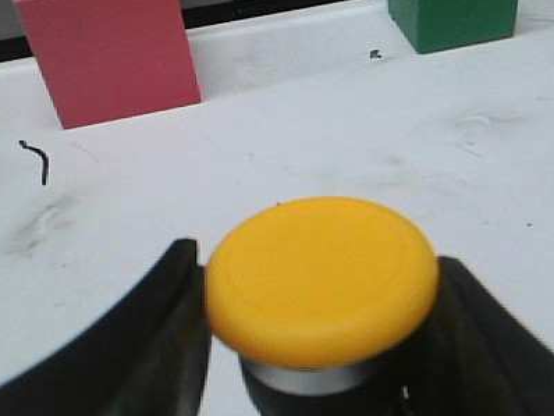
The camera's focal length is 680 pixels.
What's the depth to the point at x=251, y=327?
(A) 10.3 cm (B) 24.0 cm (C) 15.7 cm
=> A
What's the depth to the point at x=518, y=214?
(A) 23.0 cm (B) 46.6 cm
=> A
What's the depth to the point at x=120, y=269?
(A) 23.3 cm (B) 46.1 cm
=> A
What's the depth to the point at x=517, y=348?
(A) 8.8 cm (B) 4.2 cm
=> A
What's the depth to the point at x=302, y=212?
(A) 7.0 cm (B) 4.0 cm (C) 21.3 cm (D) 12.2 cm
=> D
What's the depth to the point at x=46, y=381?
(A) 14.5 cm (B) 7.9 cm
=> B
